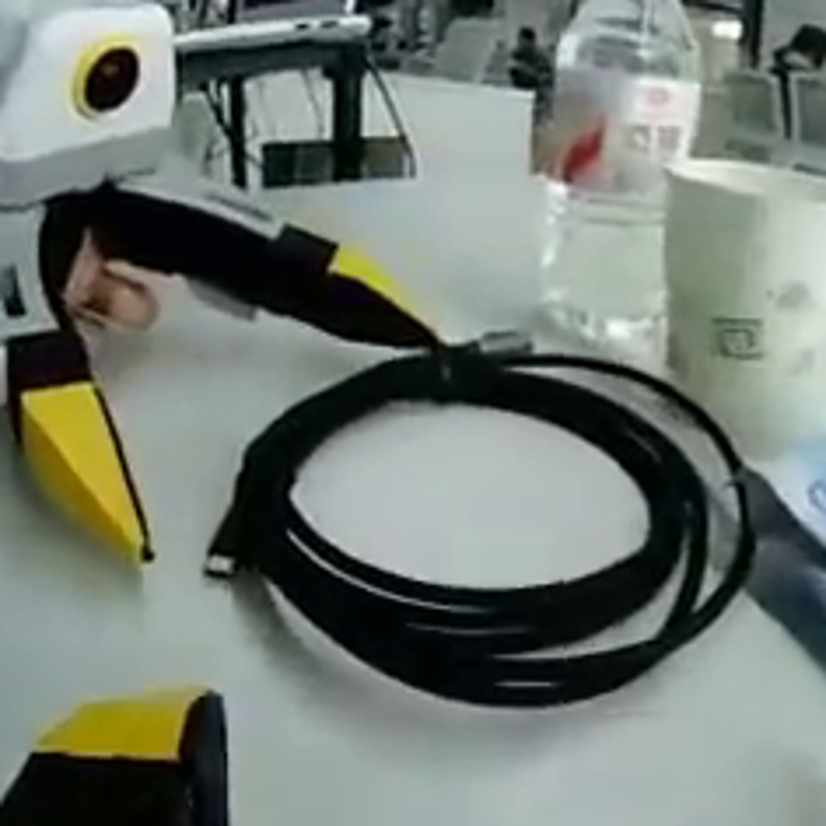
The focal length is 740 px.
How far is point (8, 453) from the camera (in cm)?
20.5
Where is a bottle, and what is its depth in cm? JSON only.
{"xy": [628, 64], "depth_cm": 27.3}
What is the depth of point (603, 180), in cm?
28.8
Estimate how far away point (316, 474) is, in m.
0.215
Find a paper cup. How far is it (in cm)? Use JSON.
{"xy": [768, 239], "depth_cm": 21.5}
